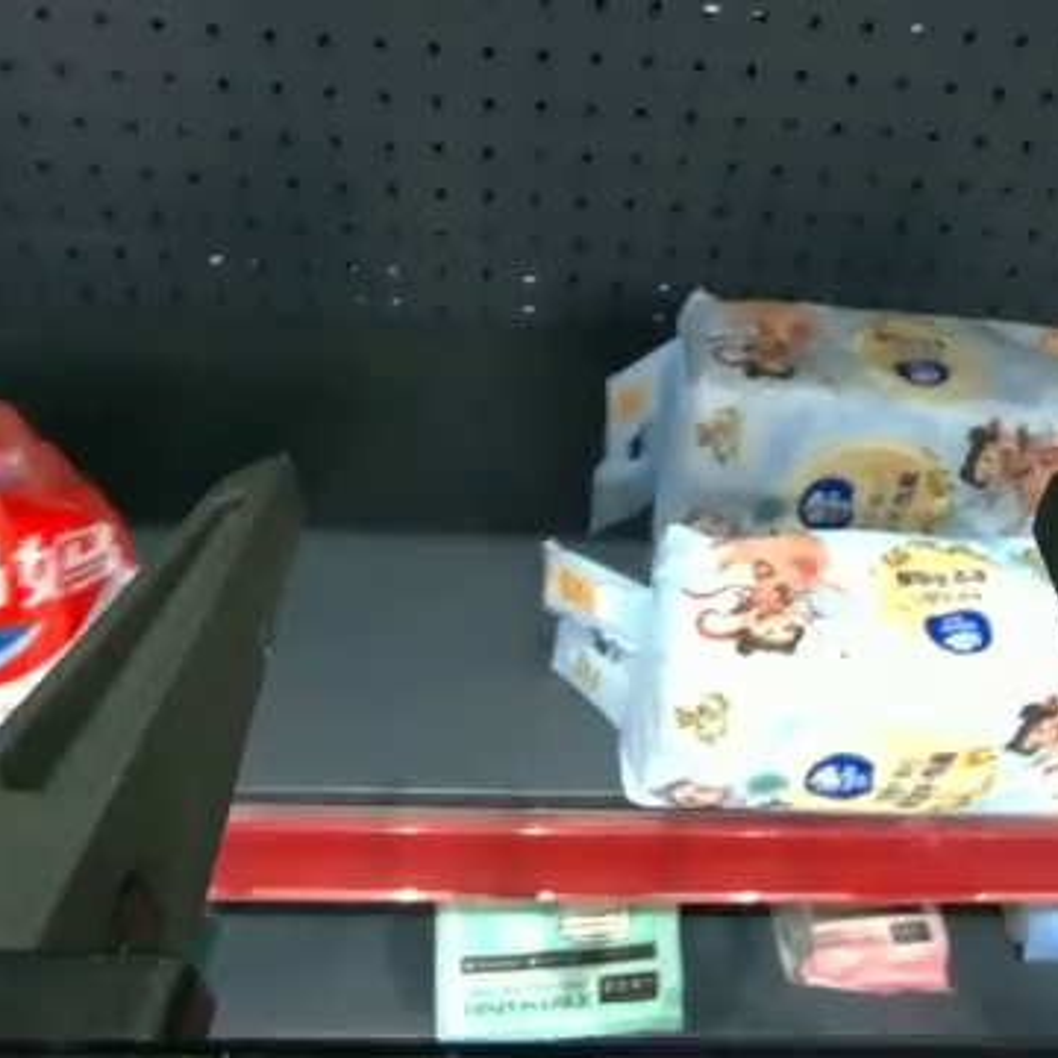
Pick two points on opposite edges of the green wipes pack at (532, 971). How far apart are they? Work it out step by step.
True span ~ 16.2 cm
Opposite edges: (436, 971), (680, 971)
Span in the image = 680 - 436 = 244 px
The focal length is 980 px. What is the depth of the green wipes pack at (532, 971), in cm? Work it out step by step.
Distance = focal length * true span / span in the image = 980 * 16.2 / 244 = 65.1 cm
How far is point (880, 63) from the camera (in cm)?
45.4
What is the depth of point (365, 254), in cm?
49.8
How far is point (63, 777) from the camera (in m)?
0.082
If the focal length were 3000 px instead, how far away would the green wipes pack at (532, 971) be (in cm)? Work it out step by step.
Distance = focal length * true span / span in the image = 3000 * 16.2 / 244 = 199.2 cm
